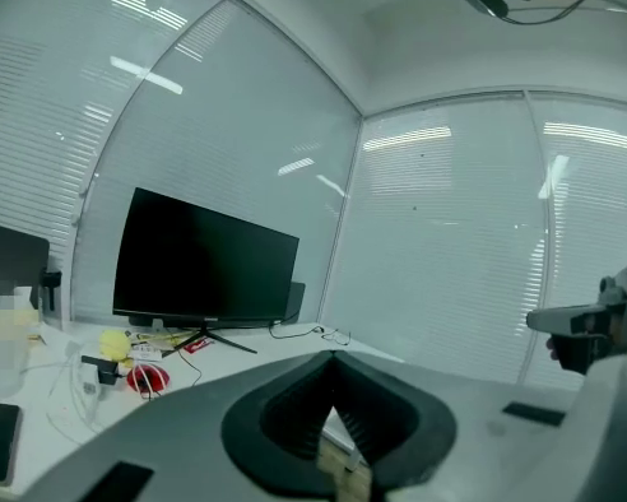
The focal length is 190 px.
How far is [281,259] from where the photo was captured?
78.2 cm

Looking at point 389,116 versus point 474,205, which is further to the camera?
point 389,116

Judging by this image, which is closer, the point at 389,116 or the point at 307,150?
the point at 307,150

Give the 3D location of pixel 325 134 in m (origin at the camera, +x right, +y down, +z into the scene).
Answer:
(0.070, -0.746, 1.126)

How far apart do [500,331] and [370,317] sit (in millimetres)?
655

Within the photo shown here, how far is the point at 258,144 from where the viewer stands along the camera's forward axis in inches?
32.93

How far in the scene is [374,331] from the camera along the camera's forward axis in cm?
98.1

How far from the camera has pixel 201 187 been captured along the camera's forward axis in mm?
697

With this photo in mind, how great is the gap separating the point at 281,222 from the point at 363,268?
21.63 inches

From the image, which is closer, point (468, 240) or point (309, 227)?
point (468, 240)

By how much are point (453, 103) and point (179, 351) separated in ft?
6.17

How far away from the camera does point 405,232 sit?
0.98 meters

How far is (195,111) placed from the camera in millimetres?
621

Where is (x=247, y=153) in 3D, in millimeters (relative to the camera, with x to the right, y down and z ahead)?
(-301, -444, 809)

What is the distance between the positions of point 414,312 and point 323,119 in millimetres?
1263

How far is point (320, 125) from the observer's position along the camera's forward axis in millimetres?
1088

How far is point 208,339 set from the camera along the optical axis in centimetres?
63.1

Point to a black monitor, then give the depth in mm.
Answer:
[203,265], 580 mm
